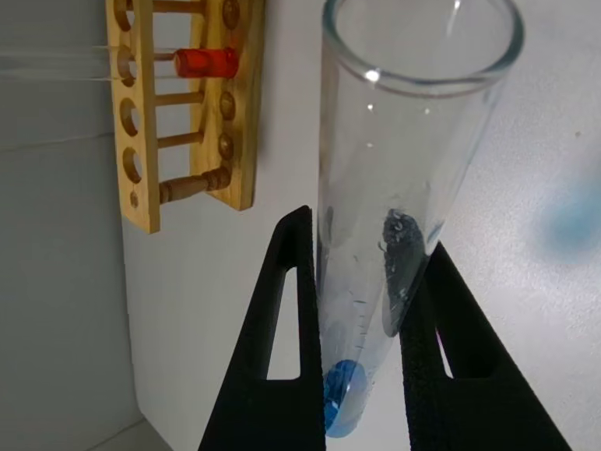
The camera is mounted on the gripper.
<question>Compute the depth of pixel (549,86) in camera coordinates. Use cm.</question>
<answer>It's 21.2 centimeters away.</answer>
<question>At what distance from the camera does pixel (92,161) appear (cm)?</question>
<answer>Looks like 52.8 centimeters.</answer>
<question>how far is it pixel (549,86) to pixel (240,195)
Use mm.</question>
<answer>They're about 221 millimeters apart.</answer>
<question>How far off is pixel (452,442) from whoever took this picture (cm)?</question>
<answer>Looks like 6.9 centimeters.</answer>
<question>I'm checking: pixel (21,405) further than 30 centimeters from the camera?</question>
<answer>yes</answer>
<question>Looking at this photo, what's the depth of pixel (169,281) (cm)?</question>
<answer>It's about 52.3 centimeters away.</answer>
